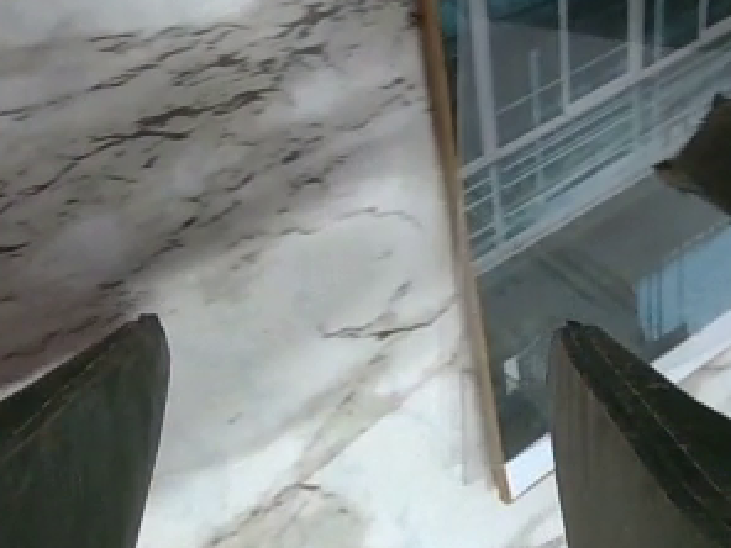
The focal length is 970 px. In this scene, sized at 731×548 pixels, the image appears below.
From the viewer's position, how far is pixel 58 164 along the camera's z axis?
5.36 inches

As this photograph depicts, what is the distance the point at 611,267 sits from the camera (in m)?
0.214

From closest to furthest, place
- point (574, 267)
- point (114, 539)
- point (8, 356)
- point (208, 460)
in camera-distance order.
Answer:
point (114, 539) < point (8, 356) < point (208, 460) < point (574, 267)

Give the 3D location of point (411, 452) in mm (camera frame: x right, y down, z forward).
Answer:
(10, 40, 219)

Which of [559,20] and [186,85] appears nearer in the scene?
[186,85]

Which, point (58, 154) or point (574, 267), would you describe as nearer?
point (58, 154)

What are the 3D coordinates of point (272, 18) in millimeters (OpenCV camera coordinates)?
(-14, -38, 141)

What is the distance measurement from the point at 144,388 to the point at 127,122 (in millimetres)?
38

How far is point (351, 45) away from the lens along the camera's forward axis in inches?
5.96

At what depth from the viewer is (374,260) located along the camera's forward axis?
18.0 centimetres

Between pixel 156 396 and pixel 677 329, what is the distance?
147 millimetres

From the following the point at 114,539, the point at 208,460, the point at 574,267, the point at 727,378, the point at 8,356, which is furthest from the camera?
the point at 727,378

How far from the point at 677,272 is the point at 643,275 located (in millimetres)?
14

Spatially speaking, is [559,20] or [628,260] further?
[628,260]

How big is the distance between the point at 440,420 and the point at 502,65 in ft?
0.286

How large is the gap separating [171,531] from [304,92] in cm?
9.1

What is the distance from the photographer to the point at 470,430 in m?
0.227

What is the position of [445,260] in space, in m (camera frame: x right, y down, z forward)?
(0.016, -0.003, 0.191)

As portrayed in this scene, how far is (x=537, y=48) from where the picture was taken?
167 millimetres

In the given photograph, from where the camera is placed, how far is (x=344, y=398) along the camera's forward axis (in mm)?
196

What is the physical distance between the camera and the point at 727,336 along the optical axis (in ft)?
0.858

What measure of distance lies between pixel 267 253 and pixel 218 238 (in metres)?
0.011

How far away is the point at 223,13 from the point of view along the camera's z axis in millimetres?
137
